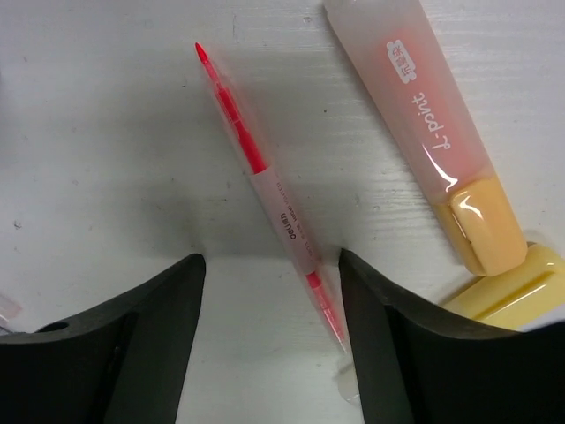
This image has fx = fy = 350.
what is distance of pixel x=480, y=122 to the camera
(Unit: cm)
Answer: It's roughly 12.1 cm from the lens.
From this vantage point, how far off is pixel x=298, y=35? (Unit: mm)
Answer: Approximately 111 mm.
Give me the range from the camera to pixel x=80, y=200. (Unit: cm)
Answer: 14.3 cm or so.
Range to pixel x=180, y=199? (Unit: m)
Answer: Approximately 0.141 m.
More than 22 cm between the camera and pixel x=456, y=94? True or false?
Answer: false
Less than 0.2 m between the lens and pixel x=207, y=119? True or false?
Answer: true
